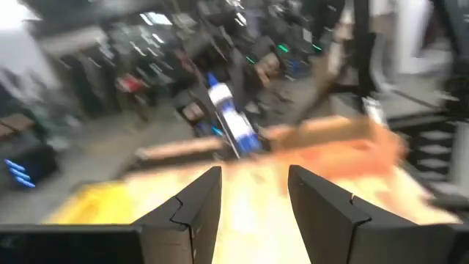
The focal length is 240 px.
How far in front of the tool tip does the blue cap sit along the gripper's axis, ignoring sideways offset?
The gripper's remaining advance to be level with the blue cap is 0.266 m.
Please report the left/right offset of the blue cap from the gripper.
Measured sideways from the fingers, the position of the blue cap is 0.046 m to the left.
